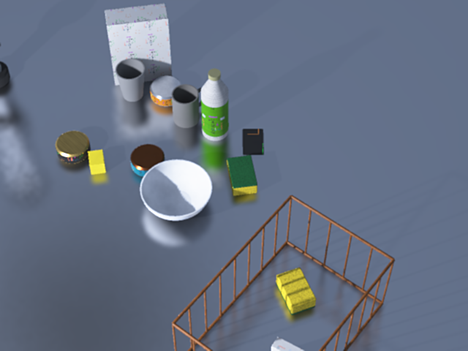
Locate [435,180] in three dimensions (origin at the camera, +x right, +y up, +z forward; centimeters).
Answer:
(50.0, -1.2, 229.5)

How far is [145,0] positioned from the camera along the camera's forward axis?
2689 millimetres

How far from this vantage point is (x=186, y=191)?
2265mm

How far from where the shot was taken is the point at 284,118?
2416mm

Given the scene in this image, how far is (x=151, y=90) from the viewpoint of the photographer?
2.43 m

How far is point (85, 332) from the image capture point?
6.680 ft

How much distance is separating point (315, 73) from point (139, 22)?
0.51 metres

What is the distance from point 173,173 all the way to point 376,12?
32.50 inches

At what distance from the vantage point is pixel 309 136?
2379 mm

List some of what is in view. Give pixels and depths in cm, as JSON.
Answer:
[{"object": "can", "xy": [72, 147], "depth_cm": 230.9}, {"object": "cup", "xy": [131, 78], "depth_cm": 245.6}]

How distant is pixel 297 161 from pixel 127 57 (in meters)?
0.52

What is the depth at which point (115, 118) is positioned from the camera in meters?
2.41

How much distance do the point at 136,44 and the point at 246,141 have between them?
0.38 m

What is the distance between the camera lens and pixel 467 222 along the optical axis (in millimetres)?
2218

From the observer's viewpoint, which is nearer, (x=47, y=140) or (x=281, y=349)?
(x=281, y=349)

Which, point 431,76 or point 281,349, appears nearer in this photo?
point 281,349

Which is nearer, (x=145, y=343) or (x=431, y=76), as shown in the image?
(x=145, y=343)

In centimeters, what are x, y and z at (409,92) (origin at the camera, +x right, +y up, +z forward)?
(46.8, 22.2, 247.3)
